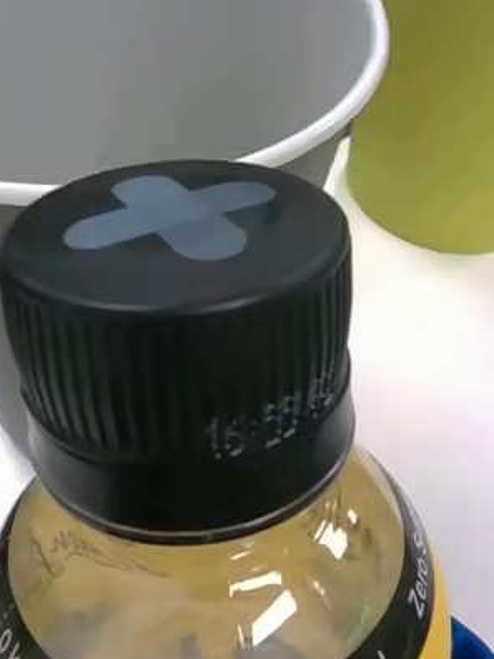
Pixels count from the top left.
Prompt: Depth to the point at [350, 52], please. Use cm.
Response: The point at [350, 52] sits about 25.5 cm away.

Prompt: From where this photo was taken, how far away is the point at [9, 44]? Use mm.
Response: The depth is 319 mm.

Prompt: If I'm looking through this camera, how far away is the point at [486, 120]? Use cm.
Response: 41.1 cm from the camera.

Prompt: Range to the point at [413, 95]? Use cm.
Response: Roughly 42.8 cm from the viewpoint.

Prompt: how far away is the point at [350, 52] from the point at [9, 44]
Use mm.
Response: Around 168 mm, point to point.

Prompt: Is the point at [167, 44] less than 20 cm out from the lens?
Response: nope

